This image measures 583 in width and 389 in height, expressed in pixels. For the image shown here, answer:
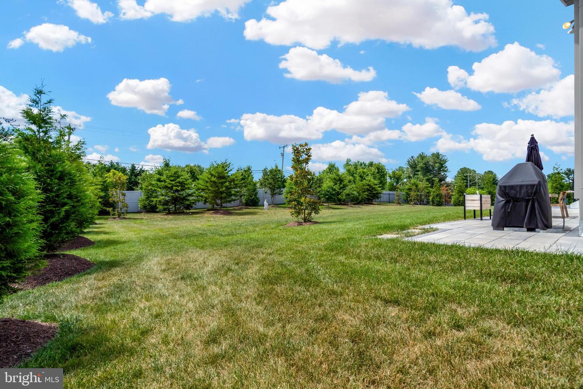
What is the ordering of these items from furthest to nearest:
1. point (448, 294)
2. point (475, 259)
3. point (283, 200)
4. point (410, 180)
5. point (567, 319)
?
point (410, 180), point (283, 200), point (475, 259), point (448, 294), point (567, 319)

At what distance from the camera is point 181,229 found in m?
12.4

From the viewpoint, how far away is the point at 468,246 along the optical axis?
5512mm

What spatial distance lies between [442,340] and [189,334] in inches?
86.9

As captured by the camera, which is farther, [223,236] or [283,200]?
[283,200]

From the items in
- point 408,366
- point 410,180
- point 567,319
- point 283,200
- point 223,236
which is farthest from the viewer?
point 410,180

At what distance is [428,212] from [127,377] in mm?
17390

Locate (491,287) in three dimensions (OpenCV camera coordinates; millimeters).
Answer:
(2375, 1109, 3488)

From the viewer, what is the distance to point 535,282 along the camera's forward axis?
3578 mm

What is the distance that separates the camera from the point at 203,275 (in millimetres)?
4770

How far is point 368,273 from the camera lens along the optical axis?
14.2ft

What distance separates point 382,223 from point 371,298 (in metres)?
7.01

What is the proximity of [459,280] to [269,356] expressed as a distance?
2.81 meters

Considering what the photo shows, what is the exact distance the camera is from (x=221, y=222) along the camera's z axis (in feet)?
51.2

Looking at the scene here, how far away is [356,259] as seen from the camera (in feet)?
17.0

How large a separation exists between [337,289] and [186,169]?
31.3 m

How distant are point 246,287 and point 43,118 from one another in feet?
21.1

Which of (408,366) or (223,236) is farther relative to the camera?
(223,236)

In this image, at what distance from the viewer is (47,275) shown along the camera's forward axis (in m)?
5.03

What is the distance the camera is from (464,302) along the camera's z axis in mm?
3123

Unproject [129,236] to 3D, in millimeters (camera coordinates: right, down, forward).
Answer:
(-5862, 1515, 10609)

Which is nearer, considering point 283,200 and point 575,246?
point 575,246

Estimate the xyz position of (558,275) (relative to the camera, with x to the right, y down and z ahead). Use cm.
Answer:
(335, 102, 369)
